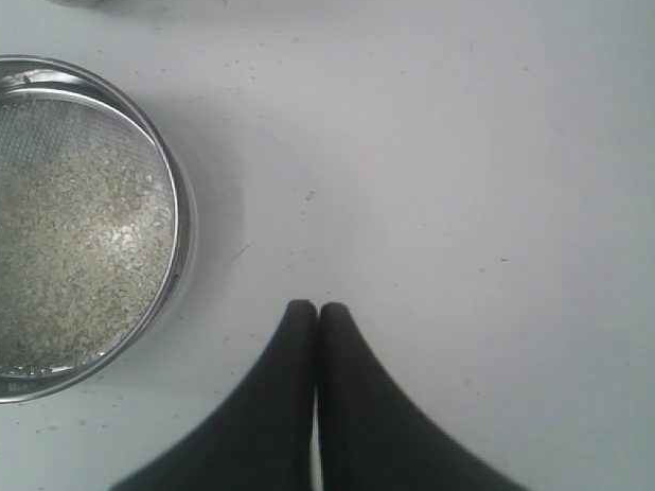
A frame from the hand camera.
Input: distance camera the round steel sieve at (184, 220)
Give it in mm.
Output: Close to 366 millimeters.
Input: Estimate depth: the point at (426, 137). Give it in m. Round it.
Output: It's about 0.39 meters away.
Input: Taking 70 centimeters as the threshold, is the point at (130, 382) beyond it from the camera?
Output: Nope.
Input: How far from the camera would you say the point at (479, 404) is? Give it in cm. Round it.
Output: That's 36 centimeters.
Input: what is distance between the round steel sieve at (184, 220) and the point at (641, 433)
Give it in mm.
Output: That's roughly 343 millimeters.
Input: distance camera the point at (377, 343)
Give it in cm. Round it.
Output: 37 centimeters from the camera.
